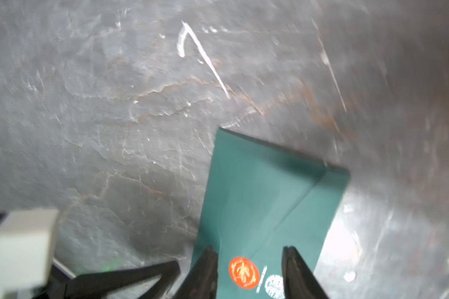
### will need to grip the orange round seal, how wide is it
A rough figure will do.
3 cm

